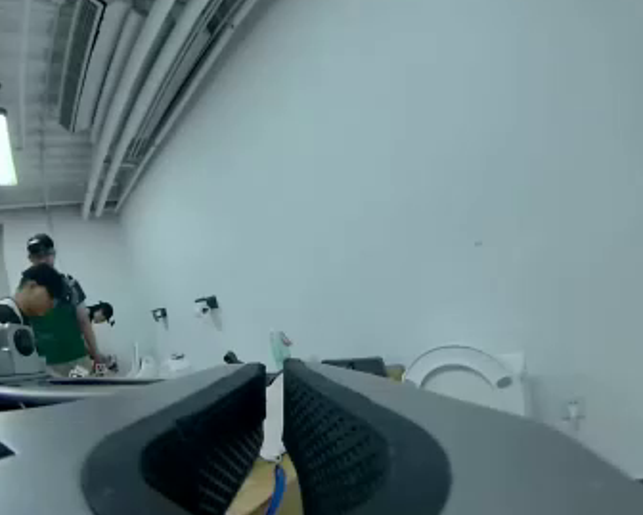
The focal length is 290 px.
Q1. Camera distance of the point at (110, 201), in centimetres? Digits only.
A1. 327.0

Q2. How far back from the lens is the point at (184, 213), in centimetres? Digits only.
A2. 213.1

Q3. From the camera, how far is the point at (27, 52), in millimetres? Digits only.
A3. 1039

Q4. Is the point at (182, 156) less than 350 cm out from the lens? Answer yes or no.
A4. yes

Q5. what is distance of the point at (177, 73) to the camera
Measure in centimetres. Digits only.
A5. 162.1

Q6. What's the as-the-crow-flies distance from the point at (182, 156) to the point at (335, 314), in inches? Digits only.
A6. 67.6

